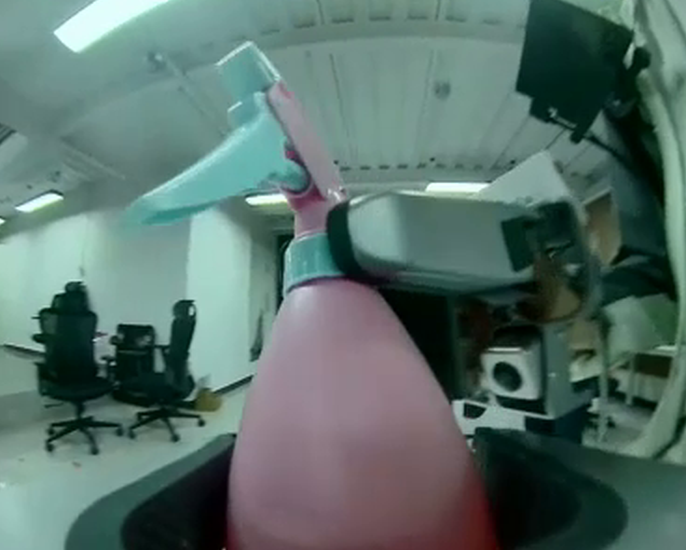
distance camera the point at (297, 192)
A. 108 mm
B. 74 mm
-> A.
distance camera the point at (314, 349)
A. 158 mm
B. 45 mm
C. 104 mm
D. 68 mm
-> D.
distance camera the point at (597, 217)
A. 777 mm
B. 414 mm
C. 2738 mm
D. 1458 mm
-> C.
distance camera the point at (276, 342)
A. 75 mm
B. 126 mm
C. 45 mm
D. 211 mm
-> A.
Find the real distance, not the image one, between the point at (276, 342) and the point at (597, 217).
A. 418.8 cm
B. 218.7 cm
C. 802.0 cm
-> A.
